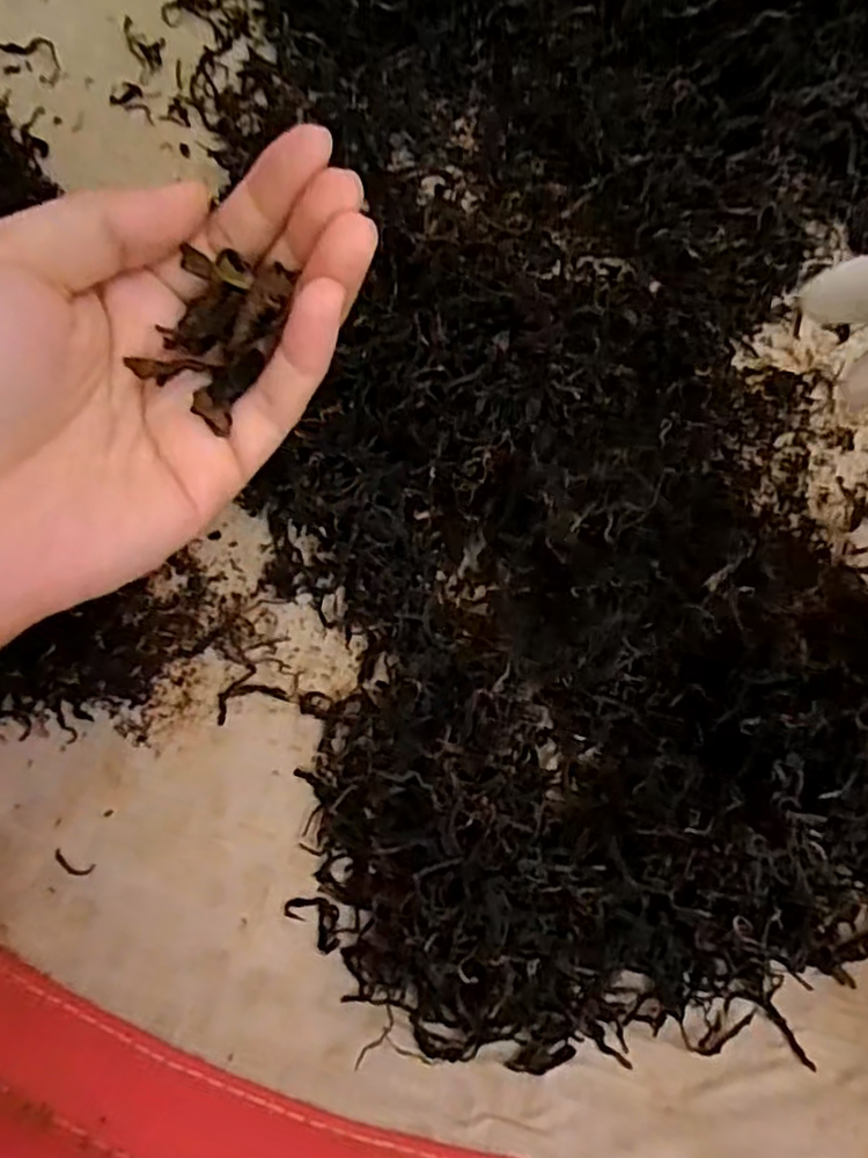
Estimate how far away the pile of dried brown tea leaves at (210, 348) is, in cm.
19.2
